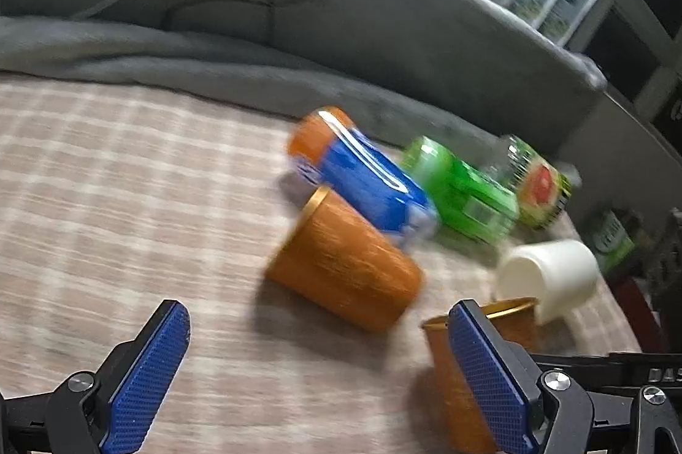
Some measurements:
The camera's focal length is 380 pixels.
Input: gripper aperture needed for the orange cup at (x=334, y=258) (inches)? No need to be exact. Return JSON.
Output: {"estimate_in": 2}
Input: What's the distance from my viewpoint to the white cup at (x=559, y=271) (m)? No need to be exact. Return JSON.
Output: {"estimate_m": 0.26}
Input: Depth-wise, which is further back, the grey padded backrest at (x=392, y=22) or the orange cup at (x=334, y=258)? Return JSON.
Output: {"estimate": "grey padded backrest"}
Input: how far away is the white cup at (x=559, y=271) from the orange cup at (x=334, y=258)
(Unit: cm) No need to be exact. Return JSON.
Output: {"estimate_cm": 20}
